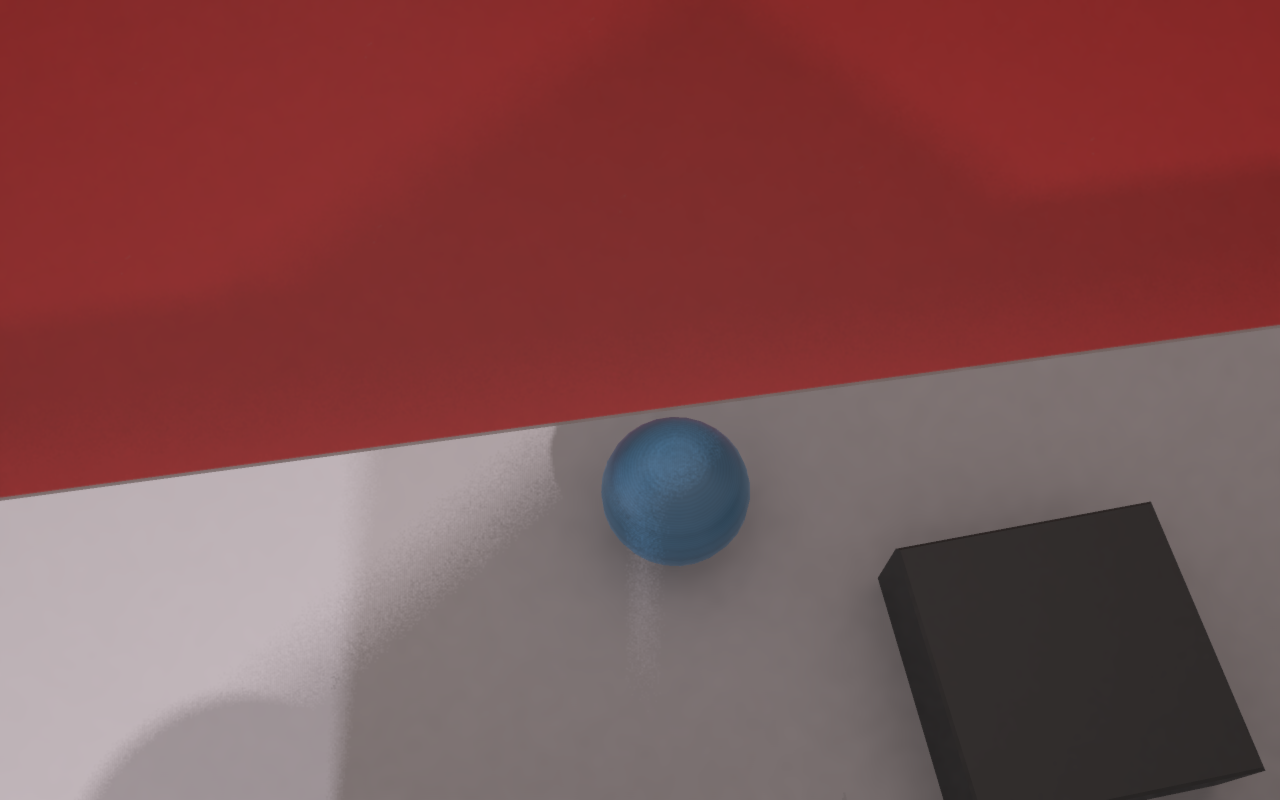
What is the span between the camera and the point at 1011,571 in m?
0.279

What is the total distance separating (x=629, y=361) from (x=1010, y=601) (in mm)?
779

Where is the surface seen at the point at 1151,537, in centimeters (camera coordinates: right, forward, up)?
(13.1, 28.3, -3.5)

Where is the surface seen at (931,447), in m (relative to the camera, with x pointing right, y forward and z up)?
(0.085, 0.323, -0.014)

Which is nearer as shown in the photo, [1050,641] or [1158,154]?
[1050,641]

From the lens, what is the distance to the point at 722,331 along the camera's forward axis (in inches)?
41.64

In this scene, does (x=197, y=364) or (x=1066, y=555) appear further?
(x=197, y=364)

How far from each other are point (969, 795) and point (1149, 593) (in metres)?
0.070

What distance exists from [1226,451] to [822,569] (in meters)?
0.126

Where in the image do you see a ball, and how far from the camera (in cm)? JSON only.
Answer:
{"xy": [675, 491], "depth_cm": 27.6}

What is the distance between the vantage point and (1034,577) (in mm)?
279

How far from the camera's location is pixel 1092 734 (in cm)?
26.1

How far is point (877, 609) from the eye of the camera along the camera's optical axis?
0.302 metres

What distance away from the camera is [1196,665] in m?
0.268

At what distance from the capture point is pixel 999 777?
257 millimetres

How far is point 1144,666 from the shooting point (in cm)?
26.8

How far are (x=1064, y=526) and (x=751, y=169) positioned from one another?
0.902m

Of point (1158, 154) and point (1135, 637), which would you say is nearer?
point (1135, 637)
